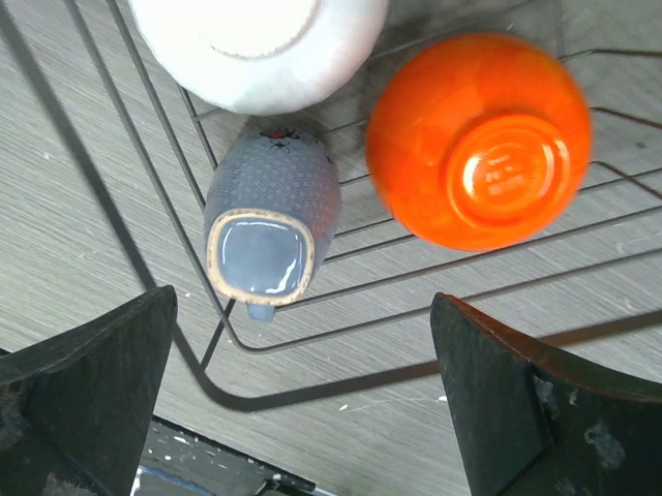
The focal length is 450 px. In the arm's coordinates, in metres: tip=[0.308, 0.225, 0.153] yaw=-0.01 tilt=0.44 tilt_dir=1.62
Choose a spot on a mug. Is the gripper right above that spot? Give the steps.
Mug: at (274, 196)
Spot straight below the gripper: (302, 264)
Gap right in the picture ≈ -0.011 m
Gap up in the picture ≈ 0.023 m
Picture right, in the arm's axes = (cos(yaw), sin(yaw)) = (cos(-0.01), sin(-0.01)) = (1.000, -0.010)
Picture up, in the arm's axes = (-sin(yaw), cos(yaw)) = (0.010, 1.000)
Move = gap right × picture right + gap up × picture up = -0.011 × (1.000, -0.010) + 0.023 × (0.010, 1.000) = (-0.011, 0.023) m
Goal = tip + move = (0.308, 0.225) + (-0.011, 0.023) = (0.297, 0.248) m
Length of the move = √((-0.011)² + 0.023²) = 0.025 m
Lined up (within 0.02 m)? 0.025 ≥ 0.02, so no
